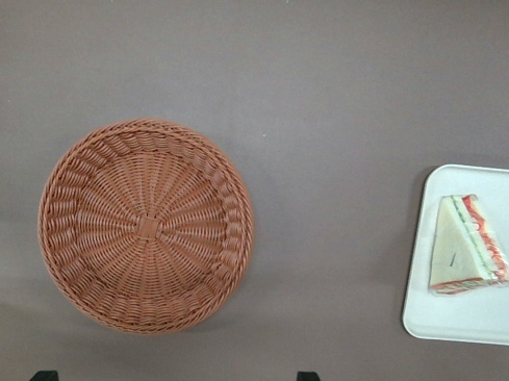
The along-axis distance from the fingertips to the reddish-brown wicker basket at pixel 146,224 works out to 44.1 cm.
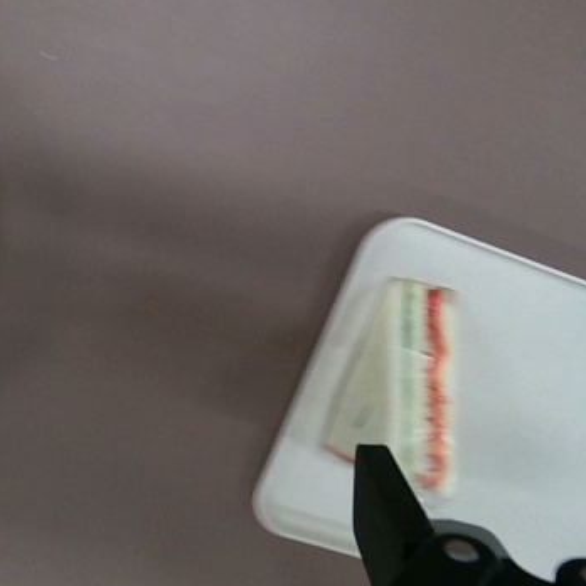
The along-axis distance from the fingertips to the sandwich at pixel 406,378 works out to 24.7 cm.
